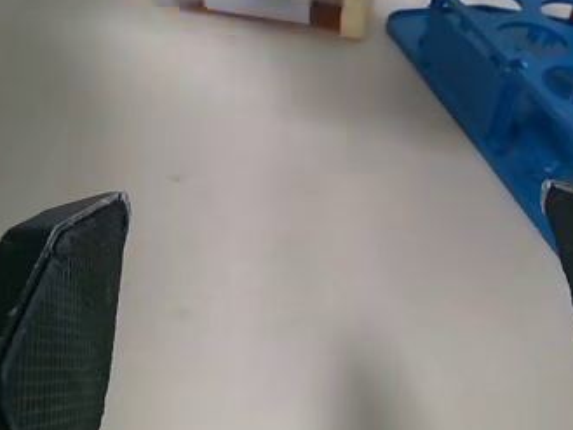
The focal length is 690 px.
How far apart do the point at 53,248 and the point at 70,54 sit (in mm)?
247

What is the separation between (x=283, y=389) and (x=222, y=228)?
0.064 metres

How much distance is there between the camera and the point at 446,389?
0.621 ft

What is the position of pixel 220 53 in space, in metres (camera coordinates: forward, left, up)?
(0.314, 0.030, 0.074)

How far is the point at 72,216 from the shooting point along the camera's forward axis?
0.085 meters

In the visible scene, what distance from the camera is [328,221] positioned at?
0.236 meters

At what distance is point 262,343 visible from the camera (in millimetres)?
196

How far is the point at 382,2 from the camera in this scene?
36.5cm

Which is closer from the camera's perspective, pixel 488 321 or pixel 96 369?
pixel 96 369

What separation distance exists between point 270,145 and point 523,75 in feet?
0.311

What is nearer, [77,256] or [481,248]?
[77,256]

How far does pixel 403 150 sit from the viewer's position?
0.270 m

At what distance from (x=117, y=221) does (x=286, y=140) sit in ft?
0.567

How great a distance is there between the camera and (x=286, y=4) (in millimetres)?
324

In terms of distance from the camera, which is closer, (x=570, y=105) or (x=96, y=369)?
(x=96, y=369)

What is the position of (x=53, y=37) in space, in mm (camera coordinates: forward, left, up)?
(312, 107, 81)

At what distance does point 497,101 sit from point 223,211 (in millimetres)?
111

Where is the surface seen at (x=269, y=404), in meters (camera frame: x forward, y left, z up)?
(0.181, 0.005, -0.050)

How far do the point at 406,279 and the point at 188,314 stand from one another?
6.9 cm

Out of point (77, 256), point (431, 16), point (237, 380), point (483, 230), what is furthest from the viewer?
point (431, 16)

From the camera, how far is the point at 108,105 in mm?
275

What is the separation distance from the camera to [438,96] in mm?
299

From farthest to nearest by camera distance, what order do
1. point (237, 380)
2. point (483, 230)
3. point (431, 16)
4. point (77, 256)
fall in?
point (431, 16) > point (483, 230) > point (237, 380) > point (77, 256)
